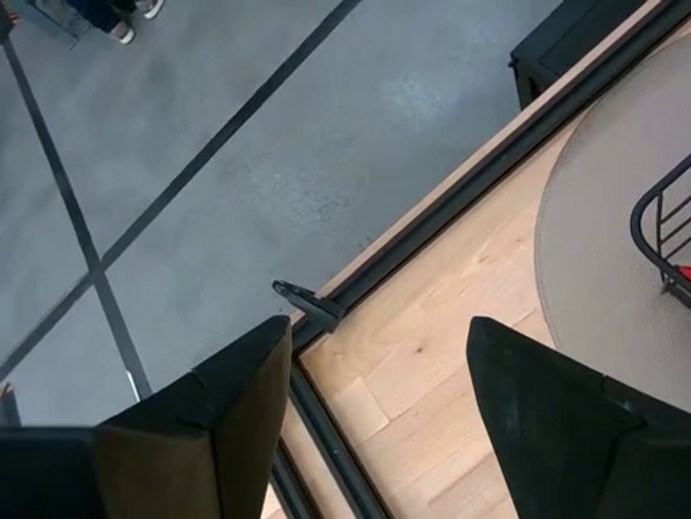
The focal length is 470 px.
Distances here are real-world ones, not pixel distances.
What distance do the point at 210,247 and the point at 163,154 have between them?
1.667ft

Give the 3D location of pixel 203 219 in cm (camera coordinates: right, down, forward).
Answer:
(-48.6, -13.5, 158.2)

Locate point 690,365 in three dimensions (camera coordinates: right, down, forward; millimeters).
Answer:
(231, 71, 314)

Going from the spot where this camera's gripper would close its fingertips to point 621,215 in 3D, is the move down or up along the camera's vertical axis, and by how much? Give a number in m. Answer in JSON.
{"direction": "up", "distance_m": 0.053}

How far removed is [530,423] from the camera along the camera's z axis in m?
0.079

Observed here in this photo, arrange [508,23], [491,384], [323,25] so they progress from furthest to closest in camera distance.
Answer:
[323,25] > [508,23] > [491,384]

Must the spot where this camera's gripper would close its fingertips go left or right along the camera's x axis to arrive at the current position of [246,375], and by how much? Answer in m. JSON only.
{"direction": "left", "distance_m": 0.024}

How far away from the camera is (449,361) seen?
38.6cm

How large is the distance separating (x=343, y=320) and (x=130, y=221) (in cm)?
155.0

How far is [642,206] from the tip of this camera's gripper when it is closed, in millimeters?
200

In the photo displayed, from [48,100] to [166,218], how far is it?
1.270 metres

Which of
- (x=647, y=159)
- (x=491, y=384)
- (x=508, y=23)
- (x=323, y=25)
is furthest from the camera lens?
(x=323, y=25)

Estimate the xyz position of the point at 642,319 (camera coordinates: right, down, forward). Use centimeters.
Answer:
(21.2, 4.3, 33.5)

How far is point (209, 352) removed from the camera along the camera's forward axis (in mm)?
1400

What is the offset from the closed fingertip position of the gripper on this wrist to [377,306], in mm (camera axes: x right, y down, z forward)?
(22, 23, 321)

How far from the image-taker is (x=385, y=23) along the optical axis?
1492 mm

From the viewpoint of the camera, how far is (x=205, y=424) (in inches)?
2.44

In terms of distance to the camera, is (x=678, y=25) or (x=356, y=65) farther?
(x=356, y=65)

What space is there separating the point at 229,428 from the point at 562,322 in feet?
1.118

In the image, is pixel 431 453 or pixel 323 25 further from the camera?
pixel 323 25

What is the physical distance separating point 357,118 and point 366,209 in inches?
12.17

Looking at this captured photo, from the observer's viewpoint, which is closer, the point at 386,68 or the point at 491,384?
the point at 491,384

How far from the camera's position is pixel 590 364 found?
0.340 meters

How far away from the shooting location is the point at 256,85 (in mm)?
1657

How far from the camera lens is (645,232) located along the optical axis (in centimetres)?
35.1

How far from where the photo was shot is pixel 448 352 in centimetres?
38.9

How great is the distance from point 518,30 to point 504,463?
1.442 meters
